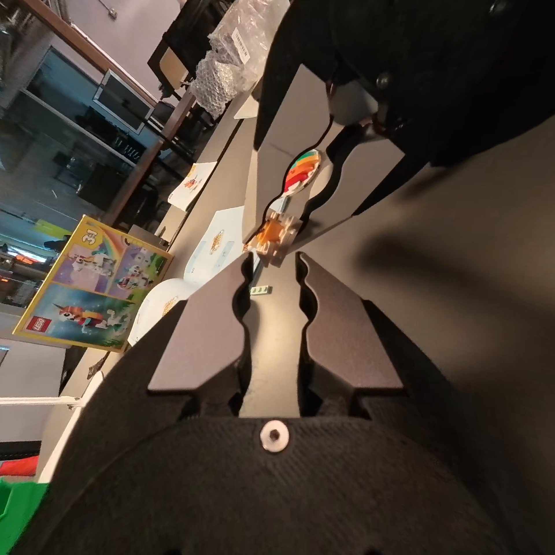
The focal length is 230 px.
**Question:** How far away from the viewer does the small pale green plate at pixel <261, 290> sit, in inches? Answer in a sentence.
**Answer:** Measured from the camera, the small pale green plate at pixel <261, 290> is 9.1 inches away.

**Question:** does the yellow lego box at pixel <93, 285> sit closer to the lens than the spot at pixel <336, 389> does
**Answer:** No

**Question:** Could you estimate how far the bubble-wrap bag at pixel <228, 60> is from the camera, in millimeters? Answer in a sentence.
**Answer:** The camera is separated from the bubble-wrap bag at pixel <228, 60> by 553 millimeters.

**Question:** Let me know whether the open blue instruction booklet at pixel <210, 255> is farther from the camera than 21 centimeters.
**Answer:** Yes

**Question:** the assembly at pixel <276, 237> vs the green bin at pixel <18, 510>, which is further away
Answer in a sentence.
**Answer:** Of the assembly at pixel <276, 237> and the green bin at pixel <18, 510>, the more remote from the camera is the green bin.

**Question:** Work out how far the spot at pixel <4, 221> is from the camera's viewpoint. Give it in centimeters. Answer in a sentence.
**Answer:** The spot at pixel <4, 221> lies at roughly 423.0 centimeters from the camera.

